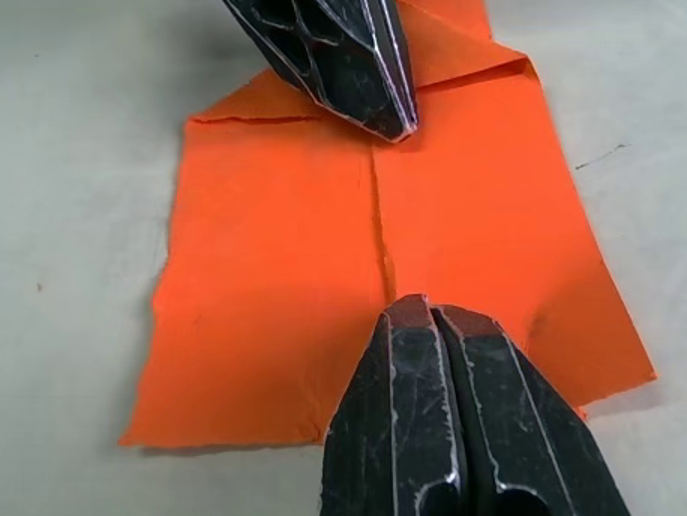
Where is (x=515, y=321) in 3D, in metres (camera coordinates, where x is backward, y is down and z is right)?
(-0.101, 0.011, 0.030)

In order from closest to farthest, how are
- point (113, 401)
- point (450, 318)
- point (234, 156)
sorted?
point (450, 318)
point (113, 401)
point (234, 156)

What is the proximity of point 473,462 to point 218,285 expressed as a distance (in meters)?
0.069

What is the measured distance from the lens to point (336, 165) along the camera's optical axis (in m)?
0.130

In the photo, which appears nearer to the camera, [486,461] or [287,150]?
[486,461]

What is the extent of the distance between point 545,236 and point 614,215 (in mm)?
19

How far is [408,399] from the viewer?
0.066 meters

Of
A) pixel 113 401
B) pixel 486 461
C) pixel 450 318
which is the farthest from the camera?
pixel 113 401

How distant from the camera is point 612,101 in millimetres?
132

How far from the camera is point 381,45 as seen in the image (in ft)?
0.405

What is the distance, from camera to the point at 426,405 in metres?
0.066

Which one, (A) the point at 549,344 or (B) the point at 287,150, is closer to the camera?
(A) the point at 549,344

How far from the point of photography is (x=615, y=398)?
0.095 m

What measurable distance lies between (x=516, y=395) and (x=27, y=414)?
9.1 centimetres

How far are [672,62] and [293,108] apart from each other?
9.2cm

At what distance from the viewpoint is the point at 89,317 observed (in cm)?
12.4

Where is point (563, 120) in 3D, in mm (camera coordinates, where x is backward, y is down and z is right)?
(-132, -32, 51)

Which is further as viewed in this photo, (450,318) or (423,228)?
(423,228)

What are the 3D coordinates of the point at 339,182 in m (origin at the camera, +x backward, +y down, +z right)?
(-0.127, -0.016, 0.000)

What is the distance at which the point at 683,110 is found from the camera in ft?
0.414

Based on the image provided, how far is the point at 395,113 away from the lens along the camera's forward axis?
12.5 cm

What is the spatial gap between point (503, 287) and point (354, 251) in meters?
0.030

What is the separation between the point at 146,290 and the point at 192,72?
2.54 inches
